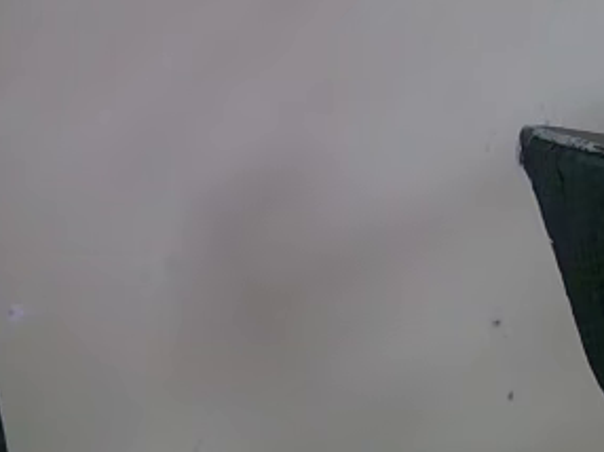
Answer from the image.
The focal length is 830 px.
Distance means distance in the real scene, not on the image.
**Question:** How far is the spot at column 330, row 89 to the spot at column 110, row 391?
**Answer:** ~7.3 centimetres

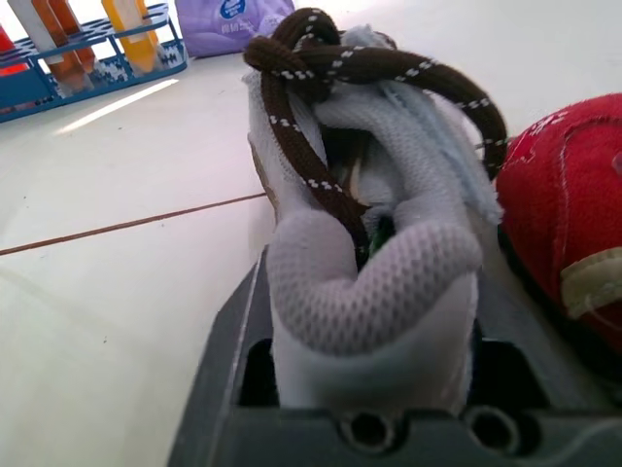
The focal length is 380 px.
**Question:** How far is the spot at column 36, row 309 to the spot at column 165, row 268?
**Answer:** ~4.7 centimetres

